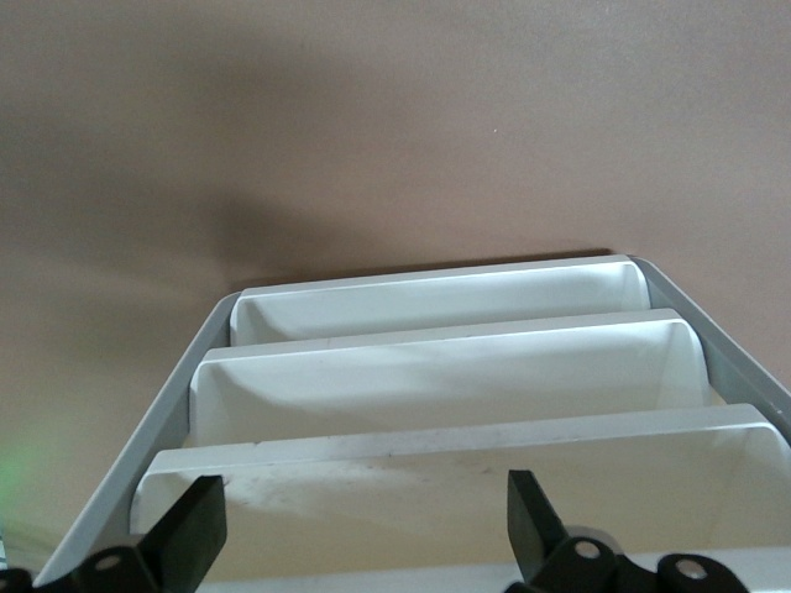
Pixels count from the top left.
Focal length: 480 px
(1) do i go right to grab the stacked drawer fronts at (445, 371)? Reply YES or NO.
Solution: YES
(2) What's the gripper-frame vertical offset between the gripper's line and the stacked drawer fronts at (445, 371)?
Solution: Around 1.7 cm up, I think.
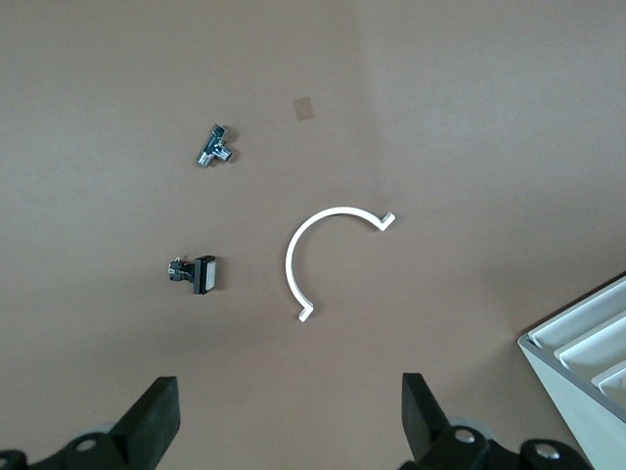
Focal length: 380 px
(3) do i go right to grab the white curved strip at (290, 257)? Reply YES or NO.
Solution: NO
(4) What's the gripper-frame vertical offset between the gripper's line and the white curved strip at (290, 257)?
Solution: Around 0.5 cm up, I think.
